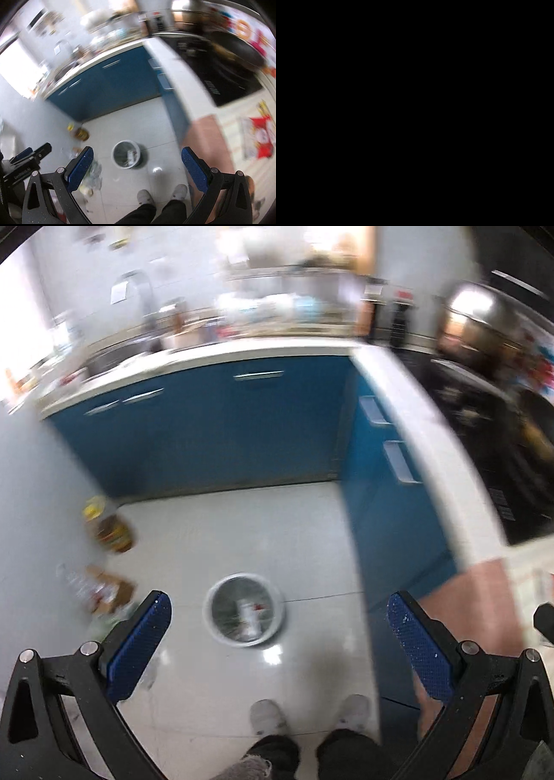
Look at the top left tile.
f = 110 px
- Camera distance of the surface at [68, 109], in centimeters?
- 113cm.
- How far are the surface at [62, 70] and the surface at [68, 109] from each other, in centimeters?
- 56cm.
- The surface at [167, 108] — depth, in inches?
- 39in.
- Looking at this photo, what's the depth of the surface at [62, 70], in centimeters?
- 107cm.
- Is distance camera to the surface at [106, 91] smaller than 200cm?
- Yes.
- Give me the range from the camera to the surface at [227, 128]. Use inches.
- 10in.
